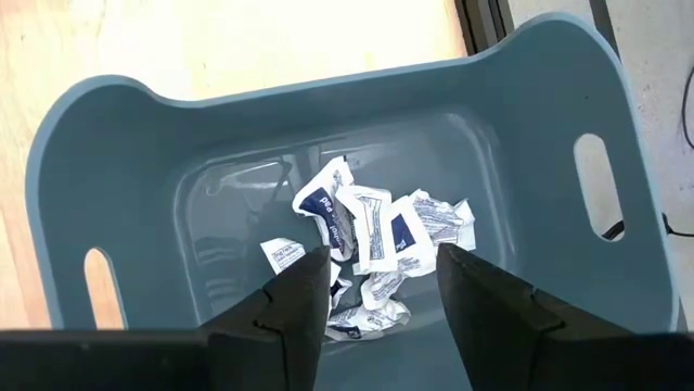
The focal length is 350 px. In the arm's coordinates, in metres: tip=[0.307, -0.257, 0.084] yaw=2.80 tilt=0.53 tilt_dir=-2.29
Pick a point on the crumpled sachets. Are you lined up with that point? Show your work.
Crumpled sachets: at (373, 234)
Spot straight below the gripper: (340, 253)
Gap right in the image ≈ 0.017 m
Gap up in the image ≈ 0.010 m
Image right, in the arm's axes = (cos(yaw), sin(yaw)) = (cos(2.80), sin(2.80)) = (-0.942, 0.335)
Image up, in the arm's axes = (-sin(yaw), cos(yaw)) = (-0.335, -0.942)
Move = gap right * image right + gap up * image up = 0.017 * (-0.942, 0.335) + 0.010 * (-0.335, -0.942) = (-0.019, -0.004) m
Goal = tip + move = (0.307, -0.257) + (-0.019, -0.004) = (0.288, -0.261) m
Distance to move = sqrt((-0.019)^2 + (-0.004)^2) = 0.019 m
Lined up (within 0.02 m)? 0.019 < 0.02, so yes
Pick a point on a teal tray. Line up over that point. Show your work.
Teal tray: at (522, 162)
Spot straight below the gripper: (340, 253)
Gap right in the image ≈ 0.093 m
Gap up in the image ≈ 0.047 m
Image right, in the arm's axes = (cos(yaw), sin(yaw)) = (cos(2.80), sin(2.80)) = (-0.942, 0.335)
Image up, in the arm's axes = (-sin(yaw), cos(yaw)) = (-0.335, -0.942)
Move = gap right * image right + gap up * image up = 0.093 * (-0.942, 0.335) + 0.047 * (-0.335, -0.942) = (-0.103, -0.013) m
Goal = tip + move = (0.307, -0.257) + (-0.103, -0.013) = (0.204, -0.270) m
Distance to move = sqrt((-0.103)^2 + (-0.013)^2) = 0.104 m
Lined up before moving (within 0.02 m)? 0.104 >= 0.02, so no
